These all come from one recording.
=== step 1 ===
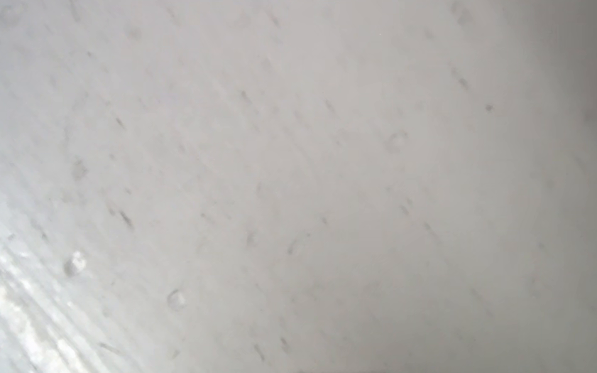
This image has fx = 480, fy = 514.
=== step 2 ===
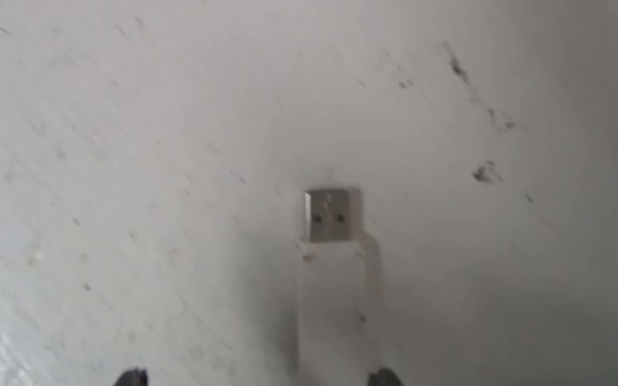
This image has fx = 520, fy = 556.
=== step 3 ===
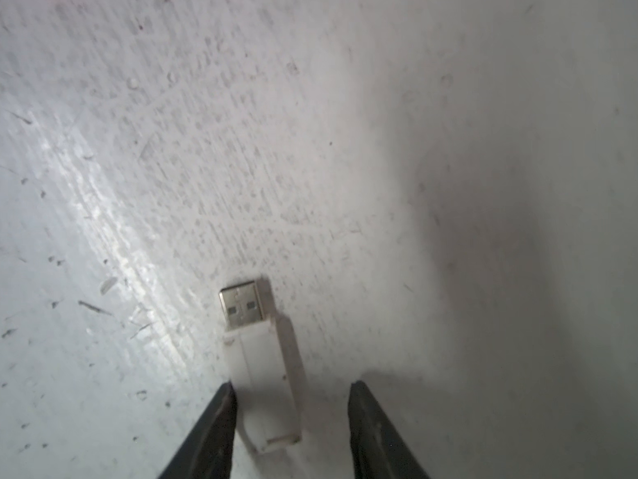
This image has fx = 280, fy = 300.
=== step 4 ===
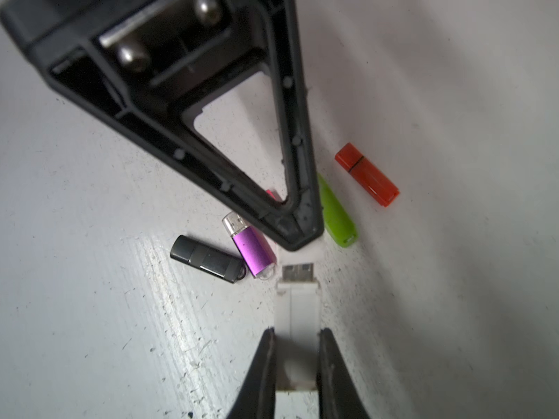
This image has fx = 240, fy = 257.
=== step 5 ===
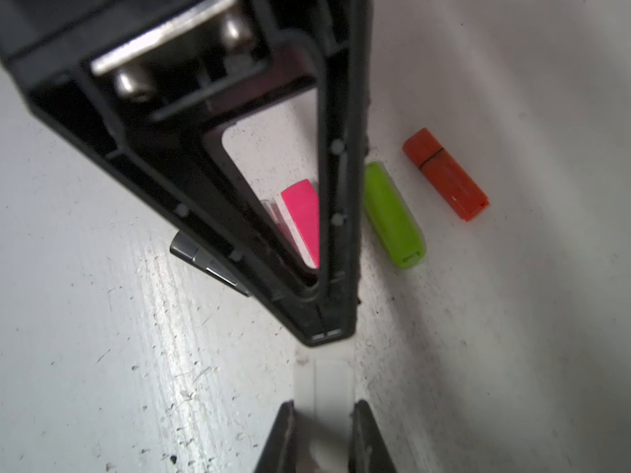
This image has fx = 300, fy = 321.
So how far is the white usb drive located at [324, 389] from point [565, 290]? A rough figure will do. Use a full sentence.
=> The vector from the white usb drive located at [324, 389] to point [565, 290] has a length of 15 cm.
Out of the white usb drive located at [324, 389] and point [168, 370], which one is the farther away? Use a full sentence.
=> Comparing the white usb drive located at [324, 389] with point [168, 370], the object at greater depth is point [168, 370].
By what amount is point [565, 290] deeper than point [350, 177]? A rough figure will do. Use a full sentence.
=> The difference in camera distance, point [565, 290] minus point [350, 177], is 10 cm.
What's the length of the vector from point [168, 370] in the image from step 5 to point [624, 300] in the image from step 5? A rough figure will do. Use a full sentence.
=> Measured point to point, point [168, 370] in the image from step 5 and point [624, 300] in the image from step 5 are 24 cm apart.
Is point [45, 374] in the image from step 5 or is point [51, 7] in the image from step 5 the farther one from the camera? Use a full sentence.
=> Seen from the camera, of point [45, 374] in the image from step 5 and point [51, 7] in the image from step 5 the further one is point [45, 374] in the image from step 5.
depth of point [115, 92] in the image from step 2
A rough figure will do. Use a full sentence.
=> The estimated depth of point [115, 92] in the image from step 2 from the camera is 13 cm.
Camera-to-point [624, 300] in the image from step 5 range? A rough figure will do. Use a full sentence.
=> The camera is separated from point [624, 300] in the image from step 5 by 16 cm.
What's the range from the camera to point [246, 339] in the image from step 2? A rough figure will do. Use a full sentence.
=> The camera is separated from point [246, 339] in the image from step 2 by 14 cm.
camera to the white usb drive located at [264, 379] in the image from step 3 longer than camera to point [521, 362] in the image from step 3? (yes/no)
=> no
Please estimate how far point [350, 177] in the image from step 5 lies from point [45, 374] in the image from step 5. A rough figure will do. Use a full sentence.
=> The distance from point [350, 177] in the image from step 5 to point [45, 374] in the image from step 5 is 19 cm.
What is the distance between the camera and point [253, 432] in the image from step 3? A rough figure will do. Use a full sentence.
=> The estimated depth of point [253, 432] in the image from step 3 from the camera is 9 cm.
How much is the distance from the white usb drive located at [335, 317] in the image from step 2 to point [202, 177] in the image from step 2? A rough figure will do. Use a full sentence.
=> The vector from the white usb drive located at [335, 317] in the image from step 2 to point [202, 177] in the image from step 2 has a length of 5 cm.
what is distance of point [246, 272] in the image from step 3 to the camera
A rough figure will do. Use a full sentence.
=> Point [246, 272] in the image from step 3 is at a depth of 9 cm.
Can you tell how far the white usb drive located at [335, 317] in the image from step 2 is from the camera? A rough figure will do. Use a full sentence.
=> Measured from the camera, the white usb drive located at [335, 317] in the image from step 2 is 15 cm away.
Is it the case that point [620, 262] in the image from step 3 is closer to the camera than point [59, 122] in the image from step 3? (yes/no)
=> no
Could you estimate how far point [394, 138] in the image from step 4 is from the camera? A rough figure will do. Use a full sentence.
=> The camera sees point [394, 138] in the image from step 4 at a depth of 19 cm.
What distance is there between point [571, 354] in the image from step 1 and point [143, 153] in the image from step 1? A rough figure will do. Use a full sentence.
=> A straight line from point [571, 354] in the image from step 1 to point [143, 153] in the image from step 1 would be 9 cm long.
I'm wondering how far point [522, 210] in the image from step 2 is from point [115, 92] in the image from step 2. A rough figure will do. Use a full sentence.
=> The Euclidean distance from point [115, 92] in the image from step 2 to point [522, 210] in the image from step 2 measures 12 cm.
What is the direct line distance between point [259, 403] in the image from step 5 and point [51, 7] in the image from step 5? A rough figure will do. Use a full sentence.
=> distance from point [259, 403] in the image from step 5 to point [51, 7] in the image from step 5 is roughly 15 cm
